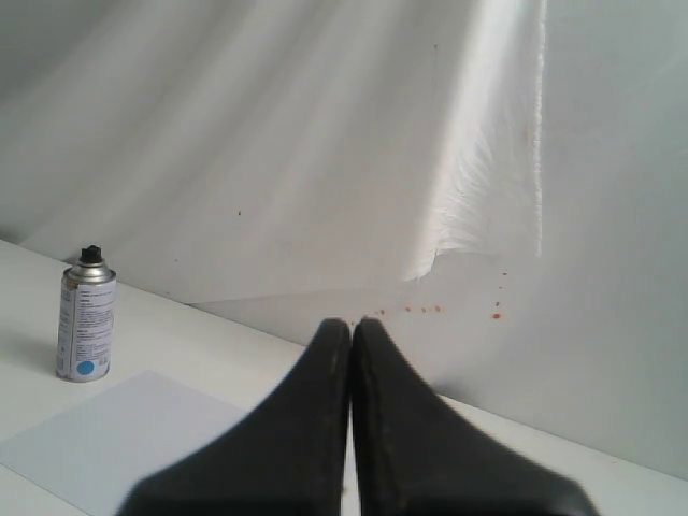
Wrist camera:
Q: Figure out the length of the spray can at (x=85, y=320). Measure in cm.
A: 16.9 cm
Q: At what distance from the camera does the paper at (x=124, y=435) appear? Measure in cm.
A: 57.4 cm
